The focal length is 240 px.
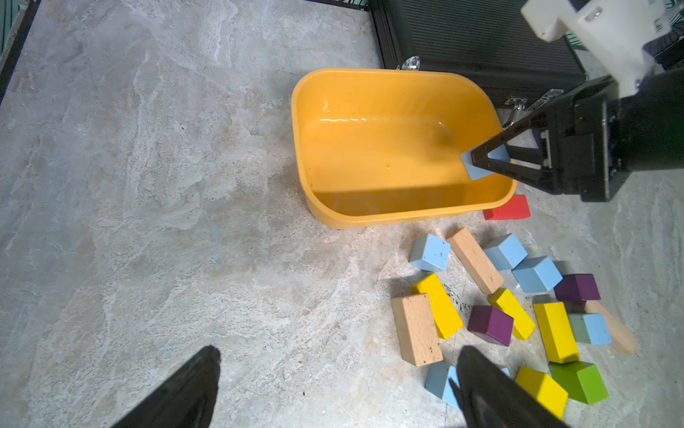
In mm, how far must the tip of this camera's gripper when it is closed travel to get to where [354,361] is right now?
171

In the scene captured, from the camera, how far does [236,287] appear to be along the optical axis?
24.1cm

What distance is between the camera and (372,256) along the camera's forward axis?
0.911 feet

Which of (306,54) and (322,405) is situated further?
(306,54)

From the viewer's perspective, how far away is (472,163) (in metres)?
0.25

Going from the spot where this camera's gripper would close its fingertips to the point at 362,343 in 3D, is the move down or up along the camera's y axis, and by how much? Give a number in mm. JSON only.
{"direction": "down", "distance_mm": 72}

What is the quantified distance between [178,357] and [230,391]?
5.4 cm

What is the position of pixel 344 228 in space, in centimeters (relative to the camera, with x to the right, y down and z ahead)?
(0.7, 1.1, 26.4)

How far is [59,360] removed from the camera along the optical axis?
199 mm

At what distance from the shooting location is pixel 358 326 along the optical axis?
0.25 m

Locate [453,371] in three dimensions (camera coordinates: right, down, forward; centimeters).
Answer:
(11.1, 13.8, 23.0)

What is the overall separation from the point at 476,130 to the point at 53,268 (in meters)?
0.47

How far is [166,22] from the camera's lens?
314mm

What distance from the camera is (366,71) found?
26.6 cm

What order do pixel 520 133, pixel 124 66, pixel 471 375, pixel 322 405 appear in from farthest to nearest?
pixel 124 66 → pixel 322 405 → pixel 520 133 → pixel 471 375

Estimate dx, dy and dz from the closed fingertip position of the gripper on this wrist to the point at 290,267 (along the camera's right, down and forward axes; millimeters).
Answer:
(-50, 0, 161)

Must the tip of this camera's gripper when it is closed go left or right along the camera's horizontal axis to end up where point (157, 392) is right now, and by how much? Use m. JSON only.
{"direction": "left", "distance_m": 0.053}

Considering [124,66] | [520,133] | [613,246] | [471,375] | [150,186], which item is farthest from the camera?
[613,246]

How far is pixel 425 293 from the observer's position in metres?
0.25

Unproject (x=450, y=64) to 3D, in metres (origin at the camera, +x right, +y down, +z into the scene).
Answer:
(0.141, -0.178, 0.298)

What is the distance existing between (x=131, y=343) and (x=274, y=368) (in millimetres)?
126

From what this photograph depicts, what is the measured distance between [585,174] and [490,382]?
0.16m

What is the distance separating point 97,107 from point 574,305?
24.14 inches

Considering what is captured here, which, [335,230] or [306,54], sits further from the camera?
[306,54]

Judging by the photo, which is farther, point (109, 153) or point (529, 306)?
point (529, 306)

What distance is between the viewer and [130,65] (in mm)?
287

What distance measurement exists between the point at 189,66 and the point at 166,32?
58 mm
